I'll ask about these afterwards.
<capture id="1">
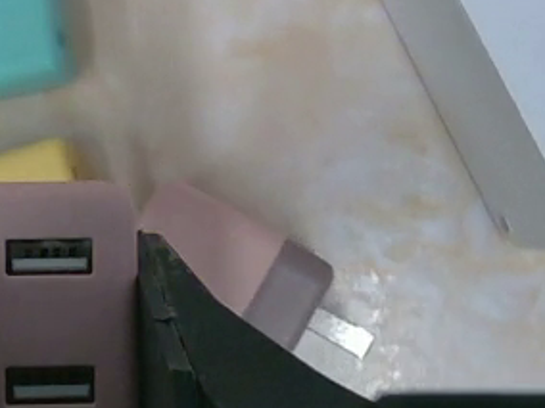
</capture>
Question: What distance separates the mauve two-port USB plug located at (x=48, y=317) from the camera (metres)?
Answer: About 0.116 metres.

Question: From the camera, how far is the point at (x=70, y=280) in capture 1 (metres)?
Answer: About 0.116 metres.

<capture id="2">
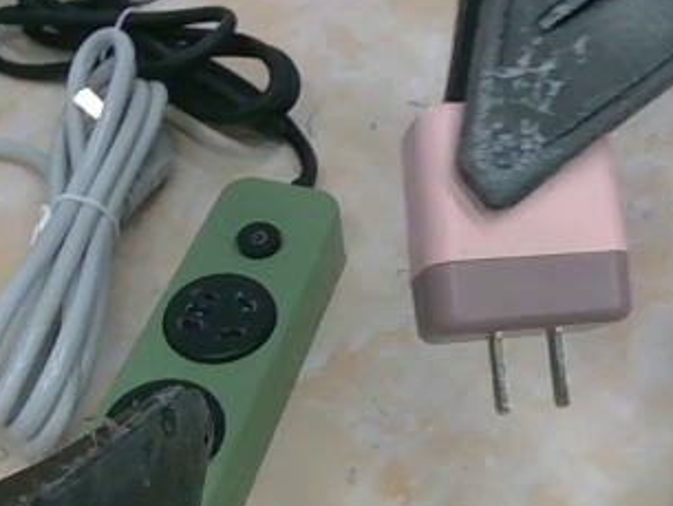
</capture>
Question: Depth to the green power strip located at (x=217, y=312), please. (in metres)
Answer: About 0.321 metres.

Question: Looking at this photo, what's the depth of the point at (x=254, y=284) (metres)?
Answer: About 0.328 metres.

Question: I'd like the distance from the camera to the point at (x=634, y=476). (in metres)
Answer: About 0.302 metres.

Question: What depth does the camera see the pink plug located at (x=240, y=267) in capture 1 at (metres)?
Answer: About 0.209 metres.

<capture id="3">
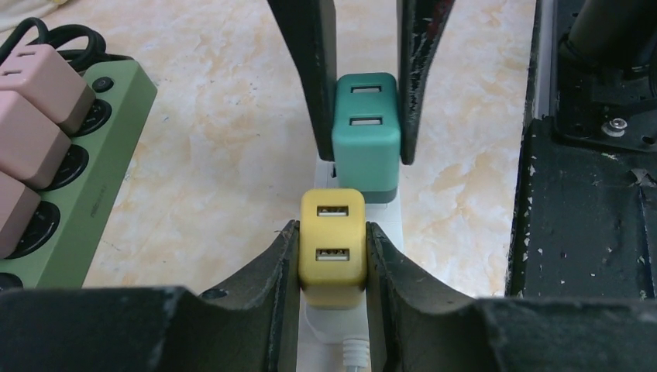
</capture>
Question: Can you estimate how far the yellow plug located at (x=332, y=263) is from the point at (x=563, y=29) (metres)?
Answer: About 0.306 metres.

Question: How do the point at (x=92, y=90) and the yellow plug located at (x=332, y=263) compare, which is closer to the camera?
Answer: The yellow plug located at (x=332, y=263).

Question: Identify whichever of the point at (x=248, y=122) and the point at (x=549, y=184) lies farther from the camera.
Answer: The point at (x=248, y=122).

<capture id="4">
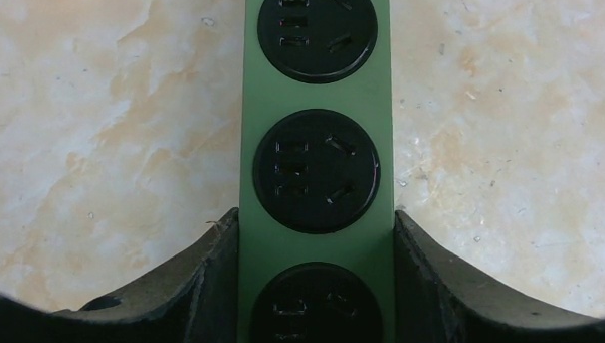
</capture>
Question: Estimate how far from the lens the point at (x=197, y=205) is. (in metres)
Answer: About 0.196 metres.

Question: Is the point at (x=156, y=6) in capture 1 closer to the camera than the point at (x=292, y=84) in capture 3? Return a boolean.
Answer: True

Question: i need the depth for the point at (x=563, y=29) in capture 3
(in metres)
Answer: About 0.285 metres.

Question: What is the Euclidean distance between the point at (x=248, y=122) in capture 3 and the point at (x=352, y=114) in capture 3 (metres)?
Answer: About 0.160 metres.

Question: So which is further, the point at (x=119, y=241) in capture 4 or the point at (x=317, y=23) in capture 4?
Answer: The point at (x=119, y=241) in capture 4.

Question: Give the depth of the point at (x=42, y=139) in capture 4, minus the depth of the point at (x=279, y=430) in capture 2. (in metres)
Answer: -0.133 metres.

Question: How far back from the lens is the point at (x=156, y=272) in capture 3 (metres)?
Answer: About 0.204 metres.

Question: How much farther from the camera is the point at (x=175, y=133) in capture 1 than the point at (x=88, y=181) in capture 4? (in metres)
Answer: 0.043 metres.

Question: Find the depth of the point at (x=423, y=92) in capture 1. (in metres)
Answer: About 0.239 metres.

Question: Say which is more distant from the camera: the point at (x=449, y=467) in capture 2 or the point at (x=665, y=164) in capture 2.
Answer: The point at (x=665, y=164) in capture 2.

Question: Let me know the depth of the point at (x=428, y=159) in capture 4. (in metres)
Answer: About 0.208 metres.

